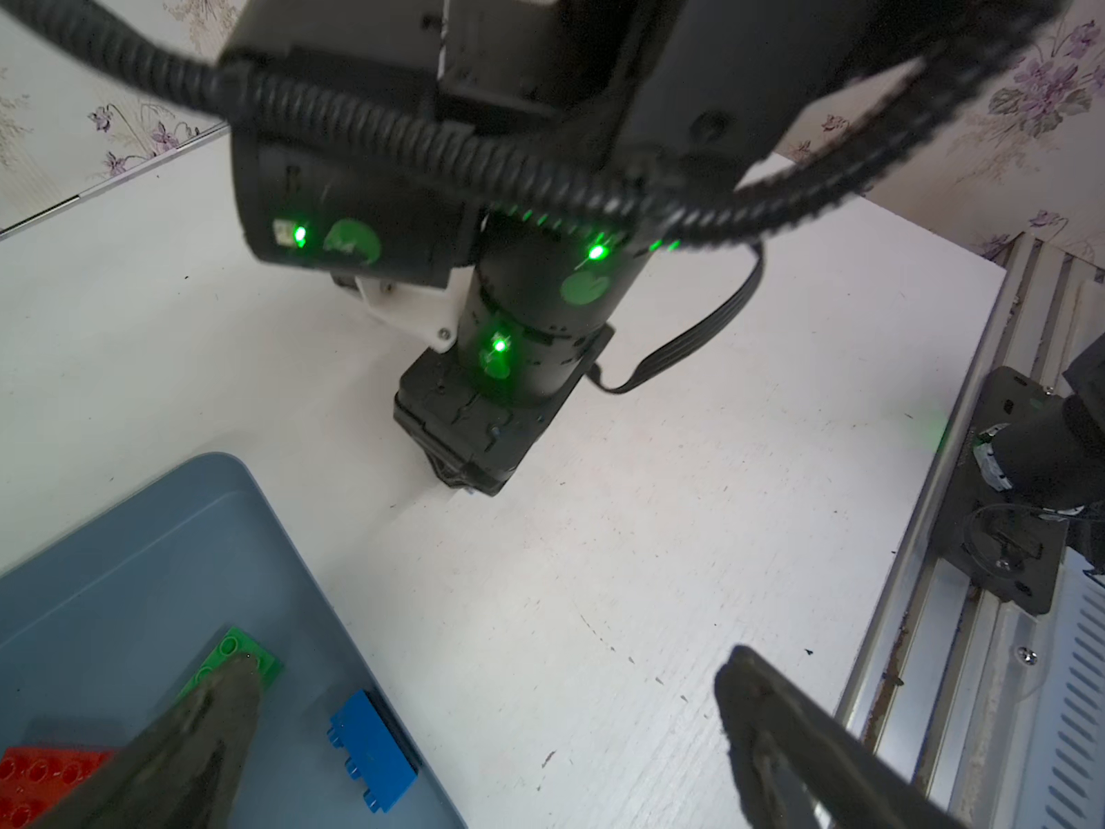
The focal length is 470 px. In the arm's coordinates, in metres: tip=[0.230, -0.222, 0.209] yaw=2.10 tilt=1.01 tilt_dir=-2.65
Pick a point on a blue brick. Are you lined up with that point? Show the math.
Blue brick: pixel (372, 750)
Going straight down, the gripper lands at: (472, 693)
Error right in the picture ≈ -0.049 m
Error up in the picture ≈ -0.023 m
Picture right, in the arm's axes = (cos(yaw), sin(yaw)) = (cos(2.10), sin(2.10)) = (-0.505, 0.863)
Picture up, in the arm's axes = (-sin(yaw), cos(yaw)) = (-0.863, -0.505)
Move = error right × picture right + error up × picture up = -0.049 × (-0.505, 0.863) + (-0.023) × (-0.863, -0.505) = (0.045, -0.031) m
Target = tip + move = (0.230, -0.222) + (0.045, -0.031) = (0.275, -0.253) m
Distance to move = √(0.045² + (-0.031)²) = 0.055 m
Lined up (within 0.02 m)? 0.055 ≥ 0.02, so no
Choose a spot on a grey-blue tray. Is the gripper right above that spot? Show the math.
Grey-blue tray: pixel (88, 559)
Going straight down, the gripper lands at: (472, 693)
Error right in the picture ≈ -0.231 m
Error up in the picture ≈ 0.065 m
Picture right, in the arm's axes = (cos(yaw), sin(yaw)) = (cos(2.10), sin(2.10)) = (-0.505, 0.863)
Picture up, in the arm's axes = (-sin(yaw), cos(yaw)) = (-0.863, -0.505)
Move = error right × picture right + error up × picture up = -0.231 × (-0.505, 0.863) + 0.065 × (-0.863, -0.505) = (0.061, -0.232) m
Target = tip + move = (0.230, -0.222) + (0.061, -0.232) = (0.291, -0.454) m
Distance to move = √(0.061² + (-0.232)²) = 0.240 m
Lined up (within 0.02 m)? 0.240 ≥ 0.02, so no
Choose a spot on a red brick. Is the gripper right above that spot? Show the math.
Red brick: pixel (38, 775)
Going straight down, the gripper lands at: (472, 693)
Error right in the picture ≈ -0.210 m
Error up in the picture ≈ -0.032 m
Picture right, in the arm's axes = (cos(yaw), sin(yaw)) = (cos(2.10), sin(2.10)) = (-0.505, 0.863)
Picture up, in the arm's axes = (-sin(yaw), cos(yaw)) = (-0.863, -0.505)
Move = error right × picture right + error up × picture up = -0.210 × (-0.505, 0.863) + (-0.032) × (-0.863, -0.505) = (0.134, -0.165) m
Target = tip + move = (0.230, -0.222) + (0.134, -0.165) = (0.364, -0.387) m
Distance to move = √(0.134² + (-0.165)²) = 0.213 m
Lined up (within 0.02 m)? 0.213 ≥ 0.02, so no
